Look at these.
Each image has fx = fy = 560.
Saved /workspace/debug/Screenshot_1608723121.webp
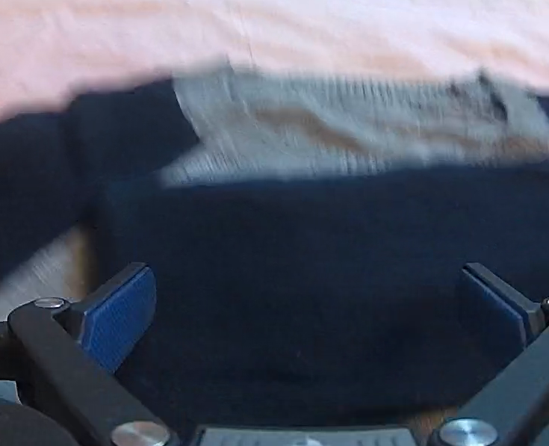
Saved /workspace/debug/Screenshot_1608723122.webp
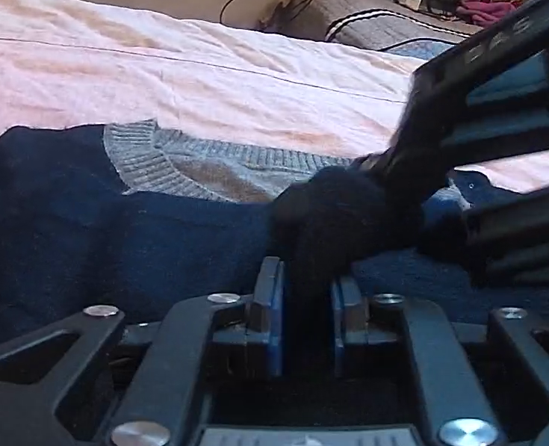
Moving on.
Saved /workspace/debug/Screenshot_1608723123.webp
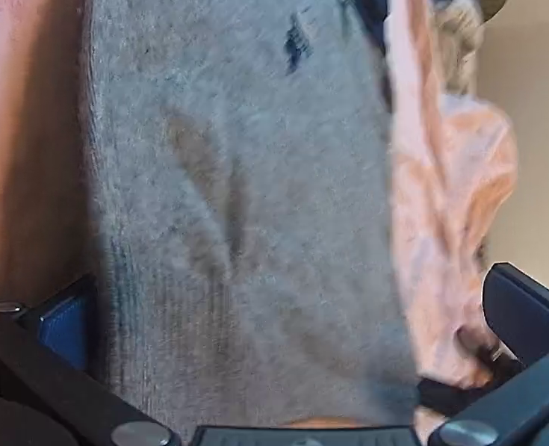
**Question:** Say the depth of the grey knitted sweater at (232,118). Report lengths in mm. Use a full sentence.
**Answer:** Seen from the camera, the grey knitted sweater at (232,118) lies at a depth of 239 mm.

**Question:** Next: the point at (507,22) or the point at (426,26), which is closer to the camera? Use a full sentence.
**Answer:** Between the point at (426,26) and the point at (507,22), the nearer to the camera turns out to be the point at (426,26).

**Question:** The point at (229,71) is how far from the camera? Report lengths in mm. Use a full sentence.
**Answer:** Along the camera's viewing axis, the point at (229,71) is 240 mm out.

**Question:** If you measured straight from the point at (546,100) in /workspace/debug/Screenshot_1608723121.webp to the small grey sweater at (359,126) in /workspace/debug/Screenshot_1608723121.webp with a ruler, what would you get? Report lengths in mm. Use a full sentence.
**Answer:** The real-world distance between the point at (546,100) in /workspace/debug/Screenshot_1608723121.webp and the small grey sweater at (359,126) in /workspace/debug/Screenshot_1608723121.webp is approximately 133 mm.

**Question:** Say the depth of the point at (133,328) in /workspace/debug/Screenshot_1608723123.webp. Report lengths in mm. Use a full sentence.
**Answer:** The z-distance from the camera to the point at (133,328) in /workspace/debug/Screenshot_1608723123.webp is 156 mm.

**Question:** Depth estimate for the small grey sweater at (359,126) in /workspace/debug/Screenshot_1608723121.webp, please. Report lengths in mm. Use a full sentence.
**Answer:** The small grey sweater at (359,126) in /workspace/debug/Screenshot_1608723121.webp appears at a camera distance of 262 mm.

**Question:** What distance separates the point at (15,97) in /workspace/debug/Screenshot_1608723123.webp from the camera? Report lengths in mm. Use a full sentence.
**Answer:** From the lens, the point at (15,97) in /workspace/debug/Screenshot_1608723123.webp is about 132 mm away.

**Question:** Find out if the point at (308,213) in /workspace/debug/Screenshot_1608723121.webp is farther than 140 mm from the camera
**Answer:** Yes

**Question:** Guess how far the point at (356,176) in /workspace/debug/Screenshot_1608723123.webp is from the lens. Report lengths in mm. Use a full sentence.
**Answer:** The point at (356,176) in /workspace/debug/Screenshot_1608723123.webp has a depth from the camera of 431 mm.

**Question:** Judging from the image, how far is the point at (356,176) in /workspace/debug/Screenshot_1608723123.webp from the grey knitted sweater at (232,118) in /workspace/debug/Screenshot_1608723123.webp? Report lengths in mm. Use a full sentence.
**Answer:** Measured point to point, the point at (356,176) in /workspace/debug/Screenshot_1608723123.webp and the grey knitted sweater at (232,118) in /workspace/debug/Screenshot_1608723123.webp are 209 mm apart.

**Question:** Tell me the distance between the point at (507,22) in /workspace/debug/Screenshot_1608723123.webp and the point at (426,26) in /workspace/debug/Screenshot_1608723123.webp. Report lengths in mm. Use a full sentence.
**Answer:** From the point at (507,22) in /workspace/debug/Screenshot_1608723123.webp to the point at (426,26) in /workspace/debug/Screenshot_1608723123.webp it is 1949 mm.

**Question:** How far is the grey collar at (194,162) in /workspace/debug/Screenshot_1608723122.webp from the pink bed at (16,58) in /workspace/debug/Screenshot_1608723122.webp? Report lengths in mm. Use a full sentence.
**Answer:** The grey collar at (194,162) in /workspace/debug/Screenshot_1608723122.webp and the pink bed at (16,58) in /workspace/debug/Screenshot_1608723122.webp sit about 178 mm from each other.

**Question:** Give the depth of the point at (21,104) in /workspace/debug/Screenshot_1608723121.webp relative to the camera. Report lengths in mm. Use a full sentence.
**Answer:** Along the camera's viewing axis, the point at (21,104) in /workspace/debug/Screenshot_1608723121.webp is 249 mm out.

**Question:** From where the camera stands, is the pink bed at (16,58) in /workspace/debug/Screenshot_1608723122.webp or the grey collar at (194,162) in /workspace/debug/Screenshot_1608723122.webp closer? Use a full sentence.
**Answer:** Checking the pink bed at (16,58) in /workspace/debug/Screenshot_1608723122.webp against the grey collar at (194,162) in /workspace/debug/Screenshot_1608723122.webp, the one with less depth is the grey collar.

